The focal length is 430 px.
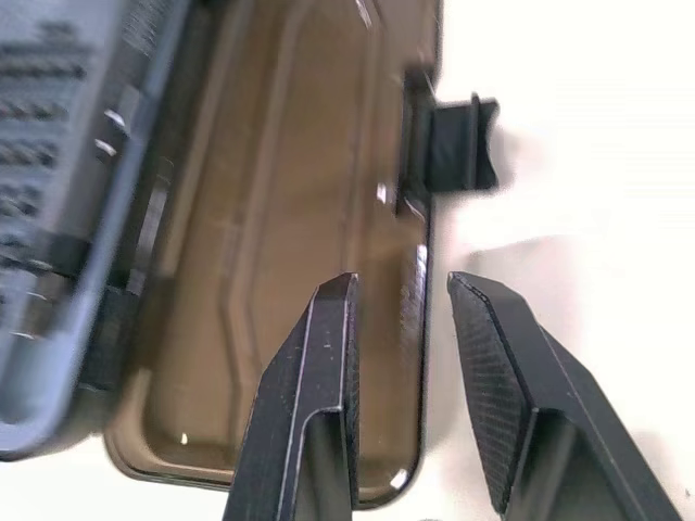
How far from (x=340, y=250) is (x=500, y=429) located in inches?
3.04

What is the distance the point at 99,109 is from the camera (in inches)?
5.52

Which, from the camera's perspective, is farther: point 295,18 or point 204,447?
point 295,18

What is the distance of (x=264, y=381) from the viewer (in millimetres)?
66

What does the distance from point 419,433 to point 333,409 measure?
0.057 metres

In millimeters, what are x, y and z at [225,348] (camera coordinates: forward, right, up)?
(130, -35, -27)

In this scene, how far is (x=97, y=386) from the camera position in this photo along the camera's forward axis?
121 mm

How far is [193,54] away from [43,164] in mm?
67

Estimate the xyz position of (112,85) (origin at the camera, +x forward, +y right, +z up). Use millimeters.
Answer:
(144, -78, 59)

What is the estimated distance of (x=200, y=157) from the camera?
6.04 inches

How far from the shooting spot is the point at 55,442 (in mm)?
113

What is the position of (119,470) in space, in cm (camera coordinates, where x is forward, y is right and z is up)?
(11.8, -6.2, -5.9)

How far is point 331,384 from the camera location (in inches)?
2.49

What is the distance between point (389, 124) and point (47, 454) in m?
0.141

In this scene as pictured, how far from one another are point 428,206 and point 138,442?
0.110 m

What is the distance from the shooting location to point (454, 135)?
13.1cm

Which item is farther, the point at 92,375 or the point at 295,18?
the point at 295,18

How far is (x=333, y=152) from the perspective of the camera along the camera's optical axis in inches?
5.76

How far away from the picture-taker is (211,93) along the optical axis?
162 mm

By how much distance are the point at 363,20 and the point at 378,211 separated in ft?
0.277
